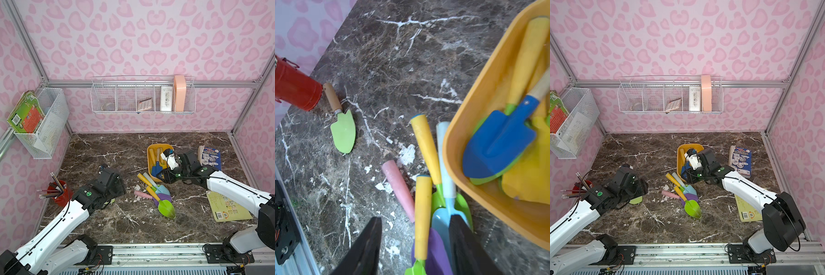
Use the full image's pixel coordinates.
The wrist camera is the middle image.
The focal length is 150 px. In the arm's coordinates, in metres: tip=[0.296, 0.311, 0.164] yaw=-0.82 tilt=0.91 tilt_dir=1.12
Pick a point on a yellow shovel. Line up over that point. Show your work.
Yellow shovel: pixel (547, 171)
Spot straight below the gripper: (453, 213)
Error right in the picture ≈ 0.108 m
Error up in the picture ≈ 0.044 m
Picture right, in the arm's axes = (cos(yaw), sin(yaw)) = (cos(-0.82), sin(-0.82)) = (0.682, -0.731)
Picture up, in the arm's axes = (-sin(yaw), cos(yaw)) = (0.731, 0.682)
Move = error right · picture right + error up · picture up = 0.108 · (0.682, -0.731) + 0.044 · (0.731, 0.682) = (0.106, -0.049) m
New position = tip + move = (0.296, 0.311) + (0.106, -0.049) = (0.402, 0.262) m
Length of the move = √(0.106² + (-0.049)²) = 0.117 m
Already lined up (within 0.02 m)? 0.117 ≥ 0.02, so no
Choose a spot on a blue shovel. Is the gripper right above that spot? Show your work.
Blue shovel: pixel (501, 142)
Spot straight below the gripper: (453, 213)
Error right in the picture ≈ 0.070 m
Error up in the picture ≈ 0.081 m
Picture right, in the arm's axes = (cos(yaw), sin(yaw)) = (cos(-0.82), sin(-0.82)) = (0.682, -0.731)
Picture up, in the arm's axes = (-sin(yaw), cos(yaw)) = (0.731, 0.682)
Move = error right · picture right + error up · picture up = 0.070 · (0.682, -0.731) + 0.081 · (0.731, 0.682) = (0.107, 0.004) m
New position = tip + move = (0.296, 0.311) + (0.107, 0.004) = (0.403, 0.315) m
Length of the move = √(0.107² + 0.004²) = 0.107 m
Lined up (within 0.02 m)? 0.107 ≥ 0.02, so no
